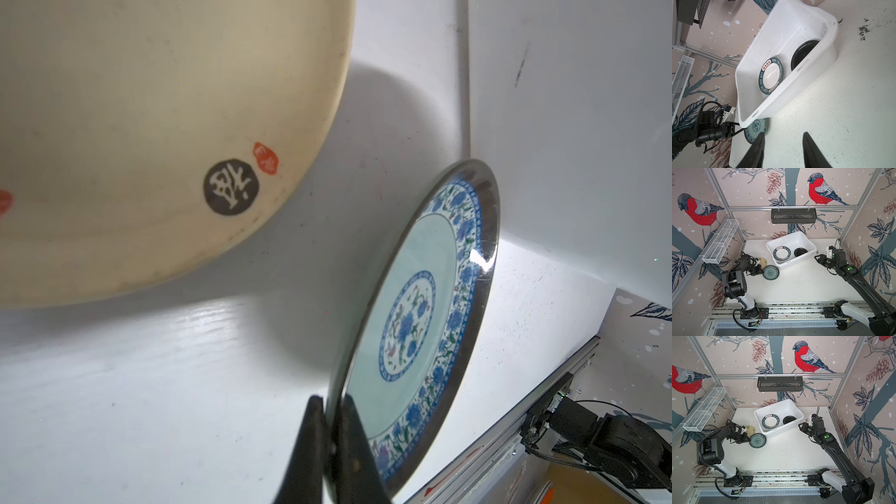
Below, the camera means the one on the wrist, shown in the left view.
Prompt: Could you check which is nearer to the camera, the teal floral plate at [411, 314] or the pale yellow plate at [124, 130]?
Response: The pale yellow plate.

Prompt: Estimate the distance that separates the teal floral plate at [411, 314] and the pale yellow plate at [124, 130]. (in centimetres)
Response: 13.5 cm.

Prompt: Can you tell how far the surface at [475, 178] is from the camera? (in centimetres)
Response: 13.1 cm.

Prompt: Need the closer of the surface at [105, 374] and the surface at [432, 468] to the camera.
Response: The surface at [105, 374].

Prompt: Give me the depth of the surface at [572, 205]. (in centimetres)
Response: 12.4 cm.

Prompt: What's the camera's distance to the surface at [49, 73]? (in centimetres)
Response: 6.5 cm.

